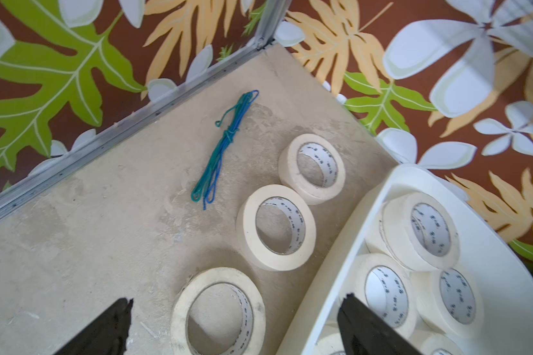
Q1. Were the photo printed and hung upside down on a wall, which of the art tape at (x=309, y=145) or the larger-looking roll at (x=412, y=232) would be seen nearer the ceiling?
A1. The larger-looking roll.

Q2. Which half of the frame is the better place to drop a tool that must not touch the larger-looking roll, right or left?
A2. Left.

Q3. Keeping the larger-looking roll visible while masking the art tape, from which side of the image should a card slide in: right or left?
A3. Left.

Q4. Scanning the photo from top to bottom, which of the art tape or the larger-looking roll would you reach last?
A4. The larger-looking roll.

